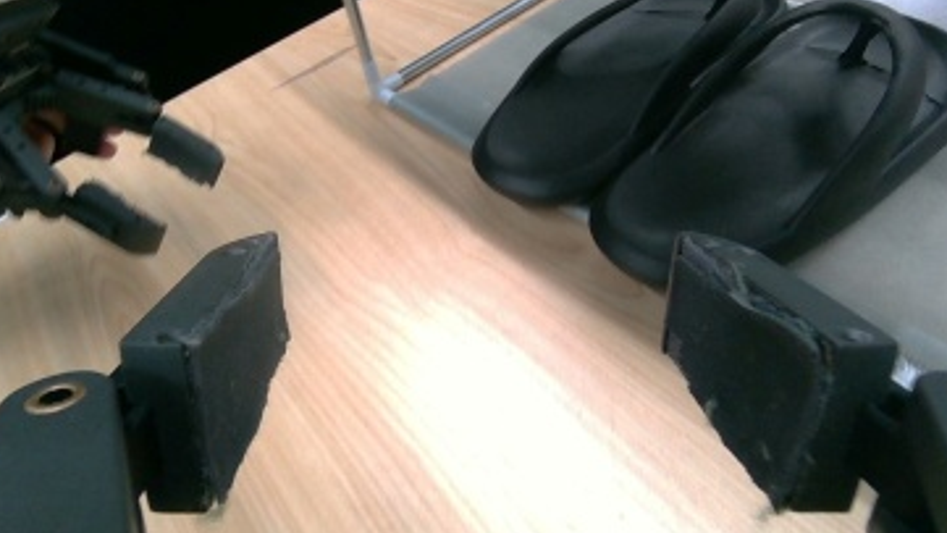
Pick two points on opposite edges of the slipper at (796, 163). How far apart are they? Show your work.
Real size ≈ 10.8 cm
Endpoints: (713, 66), (846, 221)
Apparent size = √((846 - 713)² + (221 - 66)²) = 204 px
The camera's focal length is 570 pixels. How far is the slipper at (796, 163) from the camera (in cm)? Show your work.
Depth = focal length · real size / apparent size = 570 · 10.8 / 204 = 30.2 cm
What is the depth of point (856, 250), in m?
0.280
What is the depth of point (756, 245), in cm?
25.7
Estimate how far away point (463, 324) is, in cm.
30.0
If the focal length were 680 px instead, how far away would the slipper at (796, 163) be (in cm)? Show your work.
Depth = focal length · real size / apparent size = 680 · 10.8 / 204 = 36.0 cm
